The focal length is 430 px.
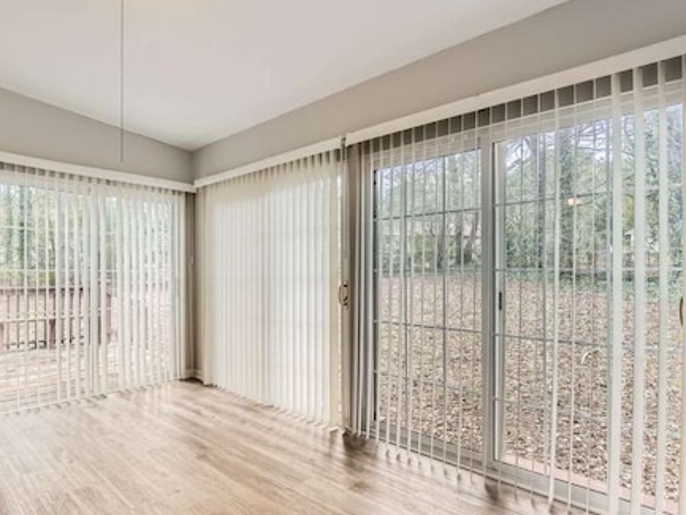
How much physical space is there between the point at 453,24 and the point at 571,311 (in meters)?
1.77

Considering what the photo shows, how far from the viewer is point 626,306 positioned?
232cm

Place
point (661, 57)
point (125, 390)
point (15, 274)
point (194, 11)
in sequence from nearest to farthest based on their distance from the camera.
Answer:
point (661, 57), point (194, 11), point (15, 274), point (125, 390)

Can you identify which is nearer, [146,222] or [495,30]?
[495,30]

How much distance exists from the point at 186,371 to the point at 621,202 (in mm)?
4449

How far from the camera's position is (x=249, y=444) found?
3095 mm

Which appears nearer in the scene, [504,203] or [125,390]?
[504,203]

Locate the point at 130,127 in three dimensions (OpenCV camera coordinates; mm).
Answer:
(-2282, -1386, 4358)

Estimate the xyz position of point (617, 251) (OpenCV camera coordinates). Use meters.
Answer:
(1.32, -0.02, 2.31)

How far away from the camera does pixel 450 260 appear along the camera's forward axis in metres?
2.88

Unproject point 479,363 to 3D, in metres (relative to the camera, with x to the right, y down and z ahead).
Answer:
(0.82, 0.66, 2.78)

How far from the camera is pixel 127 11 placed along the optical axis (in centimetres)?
260

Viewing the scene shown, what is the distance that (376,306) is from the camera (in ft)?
10.8

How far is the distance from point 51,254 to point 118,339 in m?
1.09

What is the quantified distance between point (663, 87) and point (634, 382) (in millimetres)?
1403

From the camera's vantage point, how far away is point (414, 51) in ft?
9.77

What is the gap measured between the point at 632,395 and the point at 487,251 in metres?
1.01

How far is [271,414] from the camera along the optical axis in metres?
3.79

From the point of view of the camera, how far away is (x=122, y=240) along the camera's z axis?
14.0 feet

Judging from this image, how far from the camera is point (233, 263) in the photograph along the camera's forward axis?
442 centimetres

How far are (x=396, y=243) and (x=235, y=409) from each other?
7.13 ft

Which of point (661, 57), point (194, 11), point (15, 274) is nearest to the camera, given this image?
point (661, 57)

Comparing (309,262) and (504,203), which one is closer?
(504,203)
